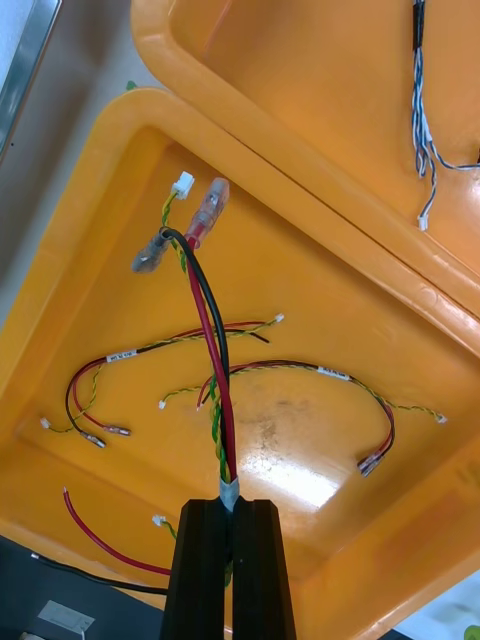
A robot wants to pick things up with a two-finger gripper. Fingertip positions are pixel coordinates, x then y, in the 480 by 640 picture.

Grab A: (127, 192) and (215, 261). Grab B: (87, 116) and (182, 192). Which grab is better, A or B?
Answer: A

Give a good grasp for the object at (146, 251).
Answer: [[131, 217], [189, 270]]

